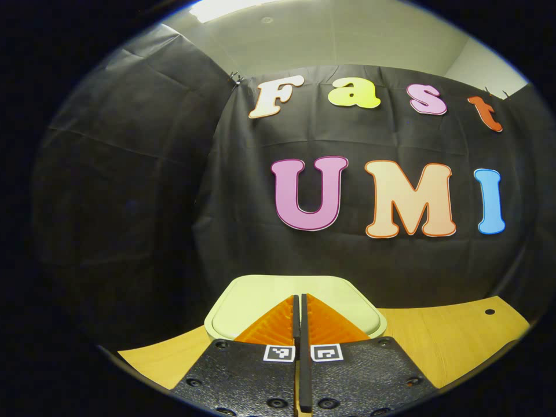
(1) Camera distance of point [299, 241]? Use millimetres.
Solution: Roughly 659 mm.
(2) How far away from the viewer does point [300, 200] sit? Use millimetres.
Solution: Roughly 658 mm.
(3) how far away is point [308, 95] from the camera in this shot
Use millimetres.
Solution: Roughly 676 mm.
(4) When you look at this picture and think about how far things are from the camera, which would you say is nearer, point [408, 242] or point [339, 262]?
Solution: Point [408, 242].
